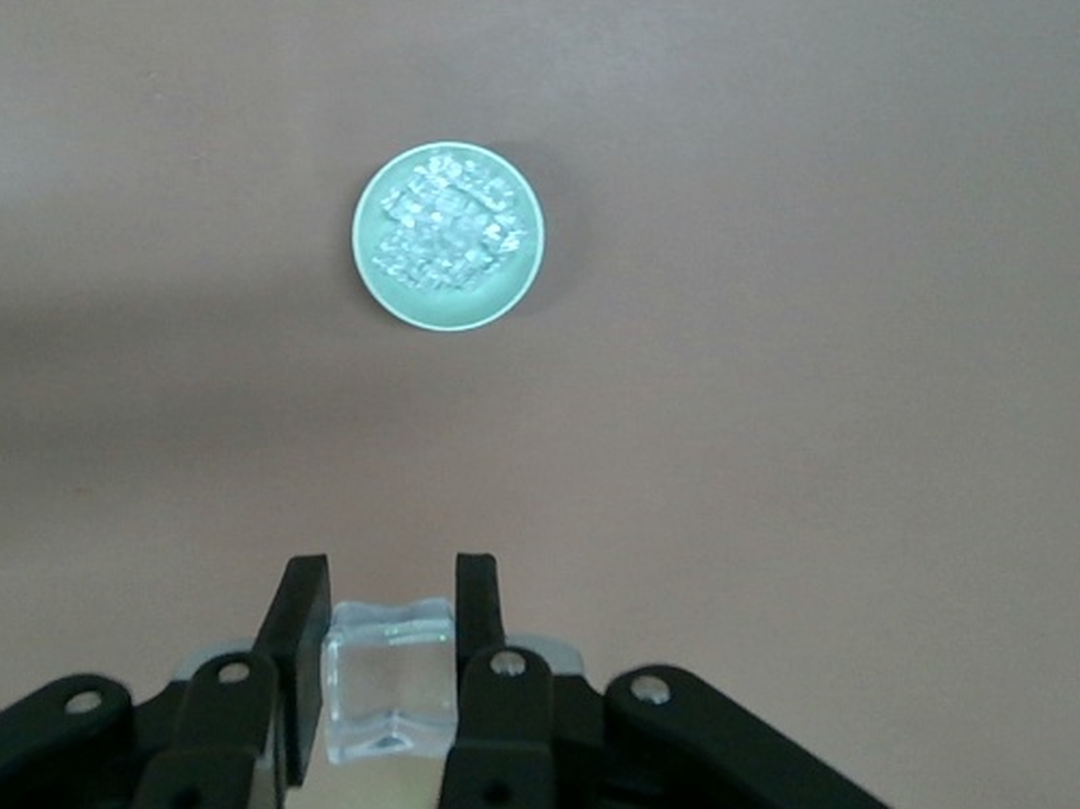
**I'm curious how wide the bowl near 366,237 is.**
~13.7 centimetres.

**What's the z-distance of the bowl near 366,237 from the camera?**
~60.4 centimetres.

